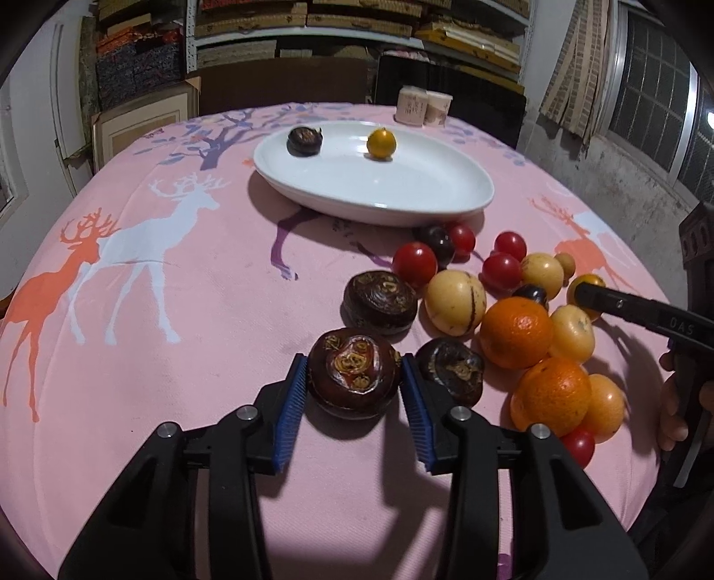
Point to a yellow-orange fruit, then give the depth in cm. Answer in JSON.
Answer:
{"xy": [382, 143], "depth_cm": 29.6}

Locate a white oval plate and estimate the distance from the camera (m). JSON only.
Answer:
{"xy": [437, 196], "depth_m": 0.266}

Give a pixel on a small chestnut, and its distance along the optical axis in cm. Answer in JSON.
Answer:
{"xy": [304, 141], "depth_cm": 28.5}

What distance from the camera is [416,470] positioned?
0.10 metres

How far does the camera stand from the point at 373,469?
0.10 meters

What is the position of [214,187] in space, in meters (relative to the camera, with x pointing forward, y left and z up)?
(0.251, 0.148, 0.114)

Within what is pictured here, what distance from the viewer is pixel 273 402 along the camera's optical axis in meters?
0.09

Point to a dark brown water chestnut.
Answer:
(354, 373)

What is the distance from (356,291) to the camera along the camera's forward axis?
151 mm

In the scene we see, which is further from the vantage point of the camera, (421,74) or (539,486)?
(421,74)

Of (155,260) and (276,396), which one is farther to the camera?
(155,260)

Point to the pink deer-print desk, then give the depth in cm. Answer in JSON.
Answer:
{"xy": [179, 312], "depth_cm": 14.5}

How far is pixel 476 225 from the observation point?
250 millimetres

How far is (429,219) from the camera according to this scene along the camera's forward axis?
0.19 metres

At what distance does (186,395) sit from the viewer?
0.11 m

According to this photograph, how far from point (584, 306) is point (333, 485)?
203mm

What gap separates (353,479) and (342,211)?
169mm

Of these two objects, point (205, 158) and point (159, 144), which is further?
point (159, 144)

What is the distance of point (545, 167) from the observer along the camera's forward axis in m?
1.29

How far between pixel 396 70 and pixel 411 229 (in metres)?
1.29

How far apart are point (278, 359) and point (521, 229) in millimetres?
282

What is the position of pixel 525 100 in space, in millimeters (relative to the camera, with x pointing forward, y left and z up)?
(1148, -1088, 1226)
